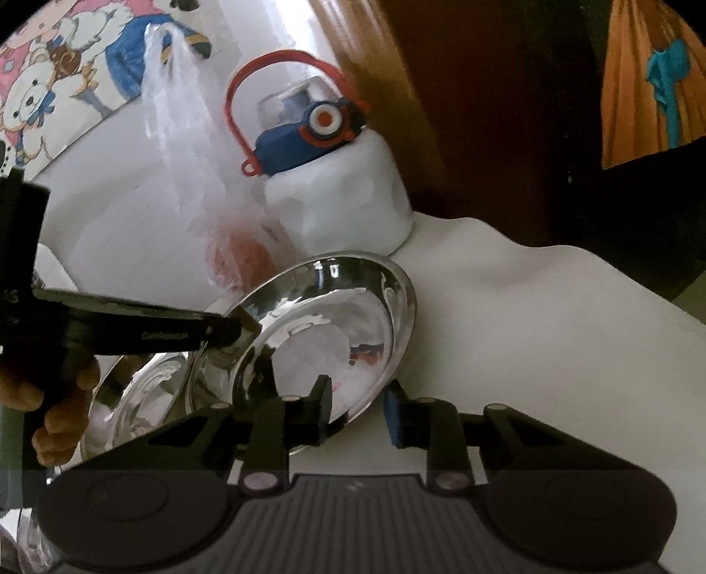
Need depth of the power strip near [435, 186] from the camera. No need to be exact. not in the image
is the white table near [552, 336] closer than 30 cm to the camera yes
